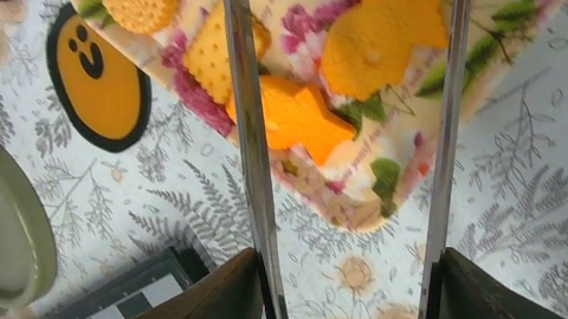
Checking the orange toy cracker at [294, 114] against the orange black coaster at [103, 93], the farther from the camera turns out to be the orange black coaster.
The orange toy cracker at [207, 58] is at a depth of 25.1 centimeters.
